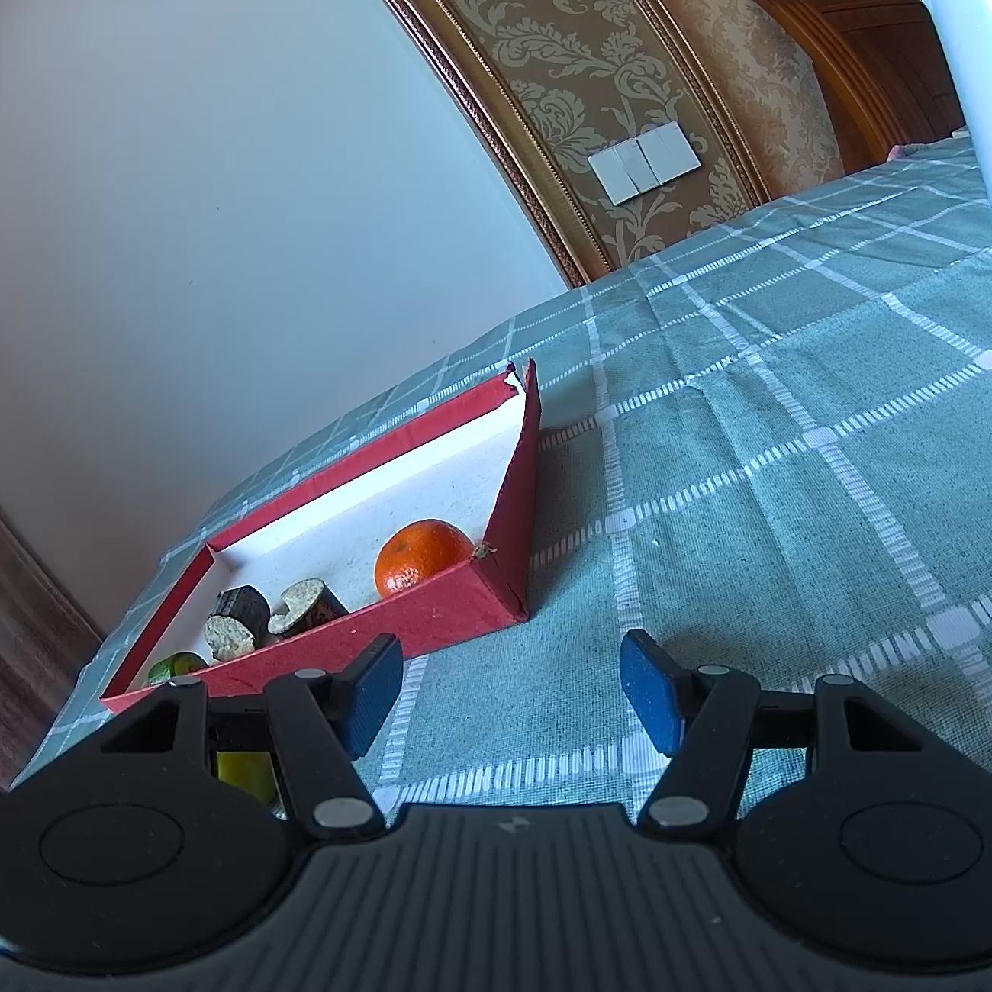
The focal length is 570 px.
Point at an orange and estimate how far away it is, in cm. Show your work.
Location: (423, 549)
Edges: (374, 572), (460, 531)
Size in pixels = √((460 − 374)² + (572 − 531)²) = 95 px
Actual size ≈ 4.1 cm
Depth = focal length × actual size ÷ size in pixels = 570 × 4.1 ÷ 95 = 24.6 cm
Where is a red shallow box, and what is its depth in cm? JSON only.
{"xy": [461, 463], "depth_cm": 36.7}
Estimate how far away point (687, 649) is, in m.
0.161
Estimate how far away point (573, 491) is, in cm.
27.1
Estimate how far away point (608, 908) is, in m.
0.043
